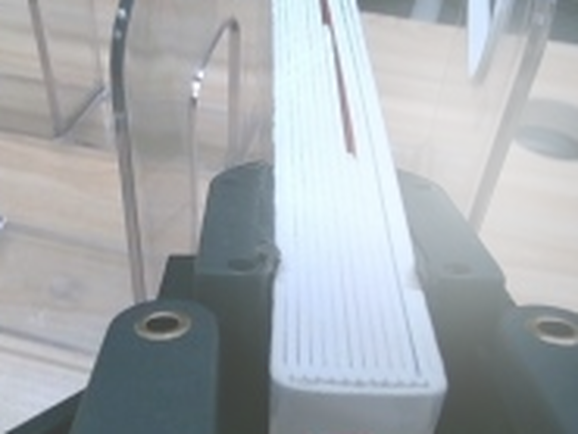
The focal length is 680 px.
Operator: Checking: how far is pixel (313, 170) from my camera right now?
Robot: about 3.8 inches
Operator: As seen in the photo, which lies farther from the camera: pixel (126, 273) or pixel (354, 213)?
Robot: pixel (126, 273)
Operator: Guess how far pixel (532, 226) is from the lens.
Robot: about 10.8 inches
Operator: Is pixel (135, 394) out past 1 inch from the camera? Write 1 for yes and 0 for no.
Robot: 1
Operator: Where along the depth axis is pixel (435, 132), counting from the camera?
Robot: about 12.6 inches
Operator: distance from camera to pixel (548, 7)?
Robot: about 4.6 inches
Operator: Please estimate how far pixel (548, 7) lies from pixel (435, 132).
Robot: about 8.0 inches
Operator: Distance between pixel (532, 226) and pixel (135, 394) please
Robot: about 9.5 inches
